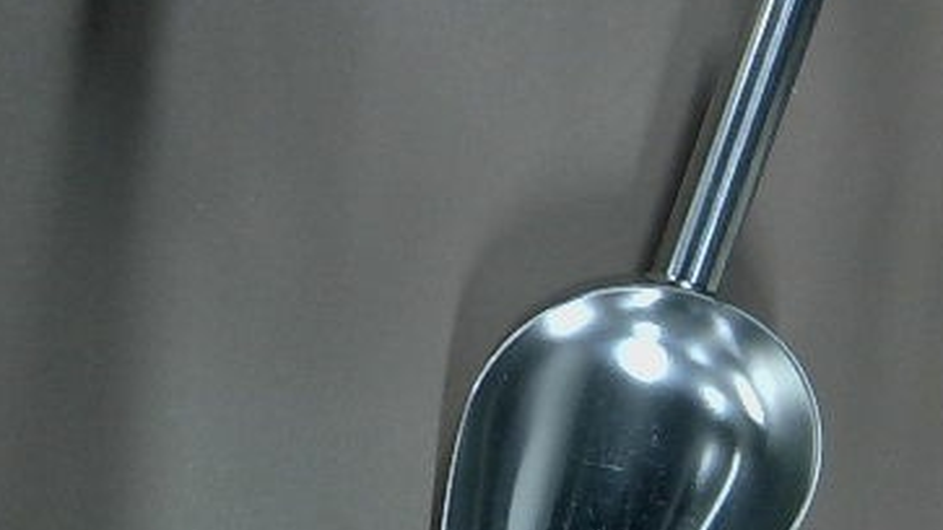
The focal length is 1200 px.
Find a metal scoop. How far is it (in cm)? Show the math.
Position in the image: (637, 440)
Edges: (574, 296), (819, 438)
Size in pixels = √((819 − 574)² + (438 − 296)²) = 283 px
True size ≈ 7.6 cm
Depth = focal length × true size ÷ size in pixels = 1200 × 7.6 ÷ 283 = 32.2 cm
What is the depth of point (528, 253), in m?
0.363
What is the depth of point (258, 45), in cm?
36.2
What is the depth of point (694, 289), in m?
0.321
